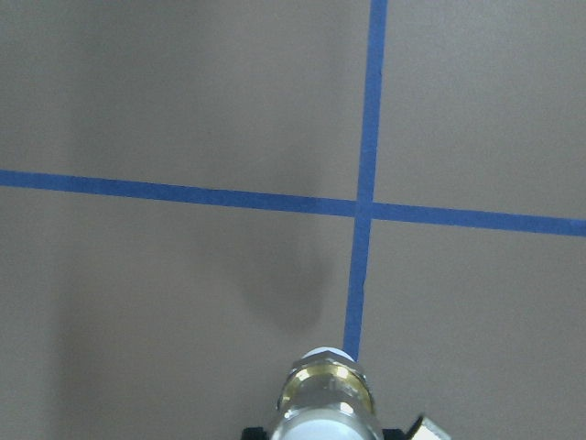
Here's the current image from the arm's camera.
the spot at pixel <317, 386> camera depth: 17.1 cm
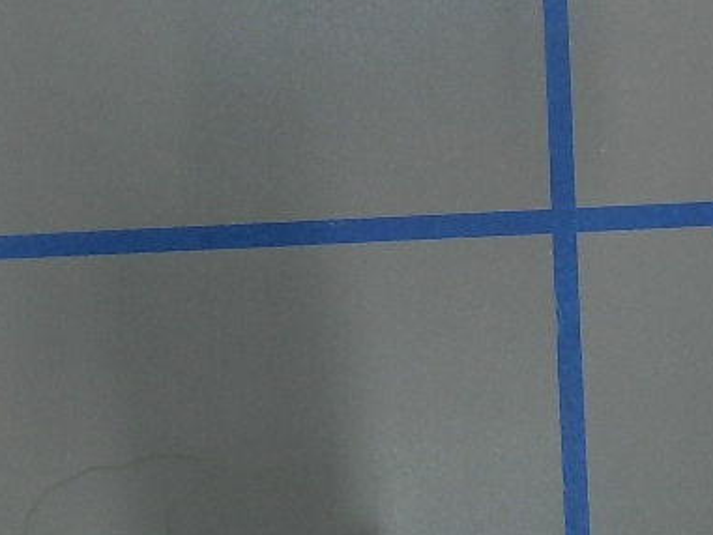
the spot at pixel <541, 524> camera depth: 35.4 cm
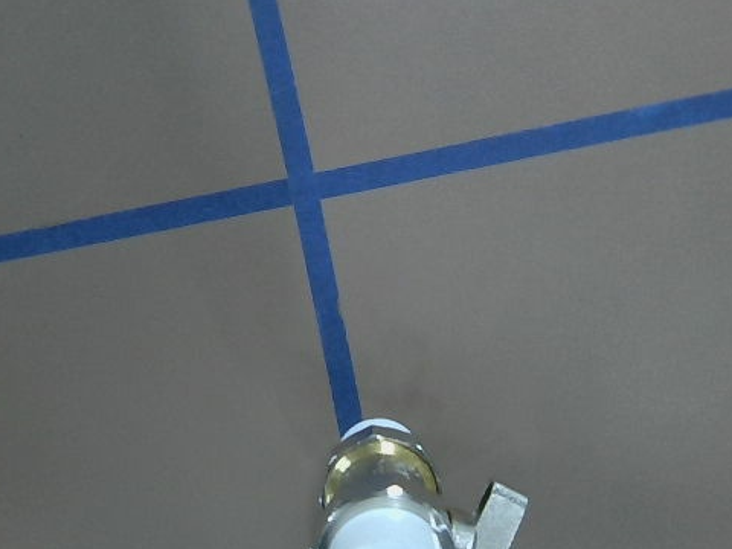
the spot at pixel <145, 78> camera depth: 25.4 cm
